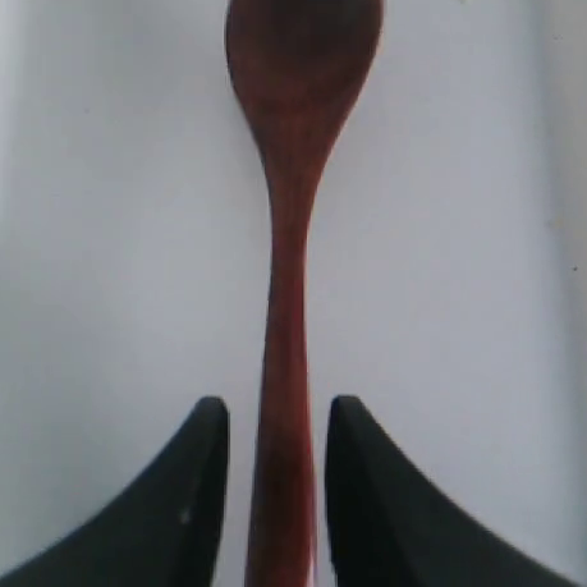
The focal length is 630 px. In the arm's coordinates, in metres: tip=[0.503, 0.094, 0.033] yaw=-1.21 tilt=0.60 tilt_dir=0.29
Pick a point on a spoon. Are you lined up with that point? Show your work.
Spoon: at (299, 47)
Where the gripper would land if lowered straight down: (270, 436)
Gap right in the picture ~ 0.005 m
Gap up in the picture ~ 0.098 m
Picture right, in the arm's axes = (cos(yaw), sin(yaw)) = (cos(-1.21), sin(-1.21)) = (0.353, -0.936)
Picture up, in the arm's axes = (-sin(yaw), cos(yaw)) = (0.936, 0.353)
Move = gap right * picture right + gap up * picture up = 0.005 * (0.353, -0.936) + 0.098 * (0.936, 0.353) = (0.093, 0.030) m
New position = tip + move = (0.503, 0.094) + (0.093, 0.030) = (0.596, 0.124) m
Distance to move = sqrt(0.093**2 + 0.030**2) = 0.098 m
Lined up (within 0.02 m)? 0.098 >= 0.02, so no
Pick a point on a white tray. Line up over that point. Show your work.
White tray: at (79, 293)
Where the gripper would land if lowered straight down: (270, 436)
Gap right in the picture ~ -0.050 m
Gap up in the picture ~ 0.035 m
Picture right, in the arm's axes = (cos(yaw), sin(yaw)) = (cos(-1.21), sin(-1.21)) = (0.353, -0.936)
Picture up, in the arm's axes = (-sin(yaw), cos(yaw)) = (0.936, 0.353)
Move = gap right * picture right + gap up * picture up = -0.050 * (0.353, -0.936) + 0.035 * (0.936, 0.353) = (0.015, 0.059) m
New position = tip + move = (0.503, 0.094) + (0.015, 0.059) = (0.518, 0.153) m
Distance to move = sqrt(0.015**2 + 0.059**2) = 0.061 m
Already lined up (within 0.02 m)? 0.061 >= 0.02, so no
